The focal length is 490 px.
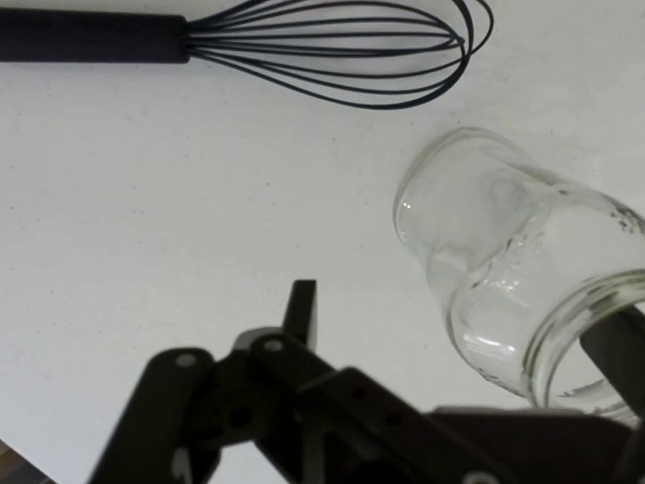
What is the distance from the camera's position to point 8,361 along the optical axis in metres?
0.327

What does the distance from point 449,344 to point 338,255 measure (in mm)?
107

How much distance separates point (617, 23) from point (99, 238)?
31.2 cm

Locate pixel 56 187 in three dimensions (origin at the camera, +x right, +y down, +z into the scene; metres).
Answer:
(-0.144, -0.029, 0.281)

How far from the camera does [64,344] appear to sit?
323mm

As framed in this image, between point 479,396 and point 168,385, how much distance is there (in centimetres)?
31.3

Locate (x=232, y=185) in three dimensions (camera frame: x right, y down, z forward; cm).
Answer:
(-5.1, -3.2, 28.4)

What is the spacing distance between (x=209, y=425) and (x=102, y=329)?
23.9 cm

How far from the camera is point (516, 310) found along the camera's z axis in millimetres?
164

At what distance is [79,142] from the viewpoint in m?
0.271

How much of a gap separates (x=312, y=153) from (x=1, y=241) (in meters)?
0.181

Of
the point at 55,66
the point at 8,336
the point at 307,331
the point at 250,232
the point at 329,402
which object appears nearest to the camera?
the point at 329,402

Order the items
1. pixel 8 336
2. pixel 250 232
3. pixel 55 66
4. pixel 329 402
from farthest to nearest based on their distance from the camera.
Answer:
pixel 8 336, pixel 250 232, pixel 55 66, pixel 329 402

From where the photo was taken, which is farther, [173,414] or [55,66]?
[55,66]

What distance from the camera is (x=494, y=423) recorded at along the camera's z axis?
91mm

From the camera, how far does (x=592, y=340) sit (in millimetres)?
146

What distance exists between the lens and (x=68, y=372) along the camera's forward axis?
333 millimetres

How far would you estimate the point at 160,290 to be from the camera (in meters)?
0.310

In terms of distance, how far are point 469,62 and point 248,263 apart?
6.74 inches

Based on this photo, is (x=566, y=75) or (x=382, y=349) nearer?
(x=566, y=75)

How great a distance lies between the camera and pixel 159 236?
295 mm

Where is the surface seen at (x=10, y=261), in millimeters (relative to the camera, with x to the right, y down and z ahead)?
(-177, 11, 298)

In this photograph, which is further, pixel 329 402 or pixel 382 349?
pixel 382 349
